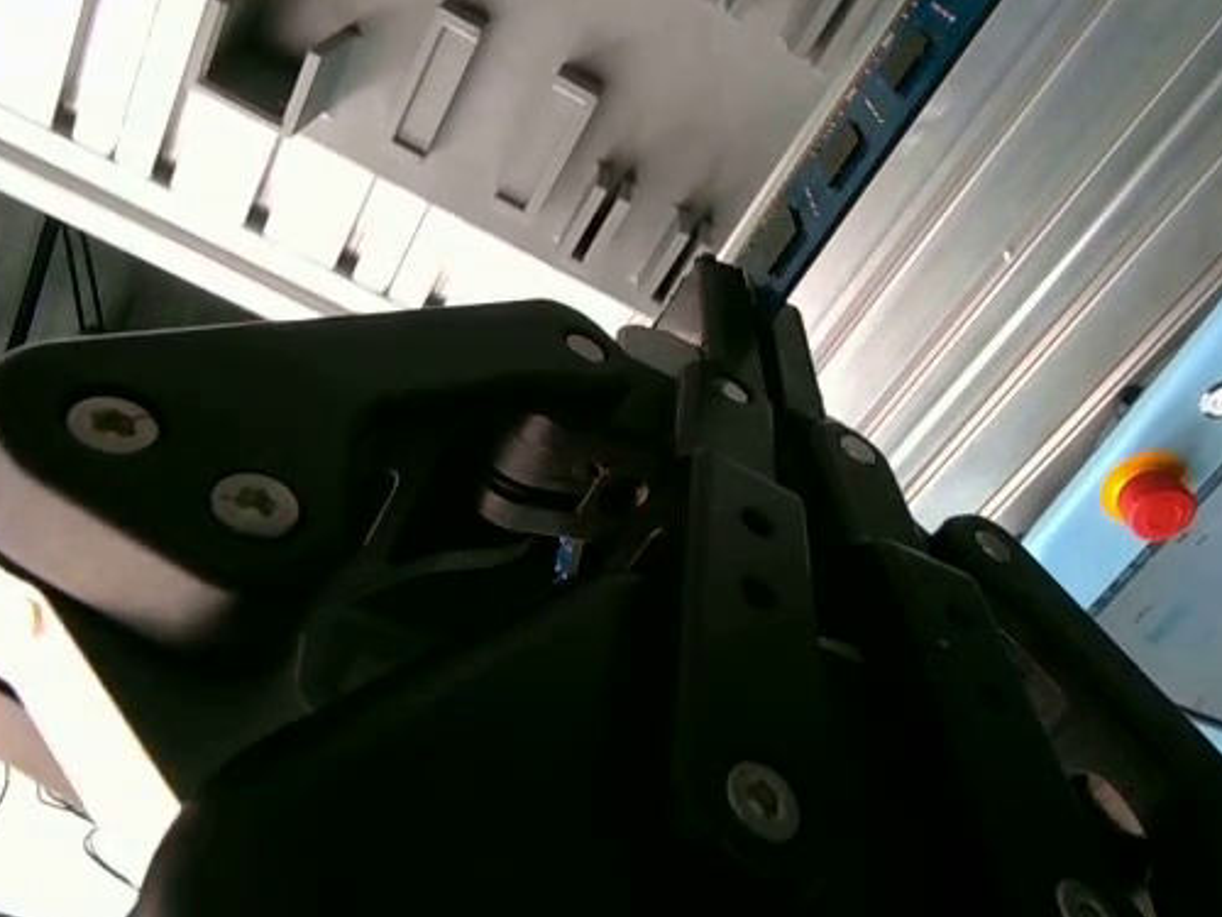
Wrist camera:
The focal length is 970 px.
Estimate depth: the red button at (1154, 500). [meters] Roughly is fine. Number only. 0.39
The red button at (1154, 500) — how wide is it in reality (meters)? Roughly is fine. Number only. 0.03
